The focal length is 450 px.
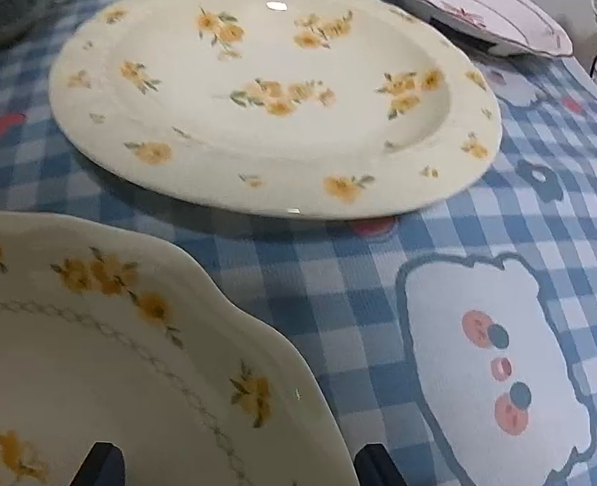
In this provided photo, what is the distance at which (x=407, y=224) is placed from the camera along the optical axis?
184 mm

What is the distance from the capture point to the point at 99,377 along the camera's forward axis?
117mm

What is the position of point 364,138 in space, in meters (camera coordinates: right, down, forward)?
(0.030, -0.048, 0.198)

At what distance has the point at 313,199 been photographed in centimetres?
13.8

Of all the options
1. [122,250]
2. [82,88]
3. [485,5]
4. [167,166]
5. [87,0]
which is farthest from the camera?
[485,5]

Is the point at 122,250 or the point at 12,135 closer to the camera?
the point at 122,250

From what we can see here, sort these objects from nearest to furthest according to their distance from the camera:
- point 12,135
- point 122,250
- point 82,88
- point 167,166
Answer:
point 122,250
point 167,166
point 82,88
point 12,135

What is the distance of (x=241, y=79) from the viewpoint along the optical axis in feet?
0.713

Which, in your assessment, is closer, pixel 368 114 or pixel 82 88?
pixel 82 88

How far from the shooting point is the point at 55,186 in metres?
0.172

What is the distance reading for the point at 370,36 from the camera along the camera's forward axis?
239mm

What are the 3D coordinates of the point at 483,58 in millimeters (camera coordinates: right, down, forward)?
(138, -142, 296)

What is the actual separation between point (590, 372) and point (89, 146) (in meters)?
0.217

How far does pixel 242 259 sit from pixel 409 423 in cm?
8.2

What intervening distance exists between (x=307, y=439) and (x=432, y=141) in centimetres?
12.3

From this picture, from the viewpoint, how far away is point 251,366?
0.344 feet

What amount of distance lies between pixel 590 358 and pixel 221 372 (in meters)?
0.161

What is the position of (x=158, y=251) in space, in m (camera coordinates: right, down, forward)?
(-0.037, 0.002, 0.116)

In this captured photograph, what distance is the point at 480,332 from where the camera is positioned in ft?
0.527

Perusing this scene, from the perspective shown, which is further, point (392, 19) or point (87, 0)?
point (87, 0)

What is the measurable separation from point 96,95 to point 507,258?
183 millimetres

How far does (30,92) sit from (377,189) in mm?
196

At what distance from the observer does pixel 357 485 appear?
88 mm
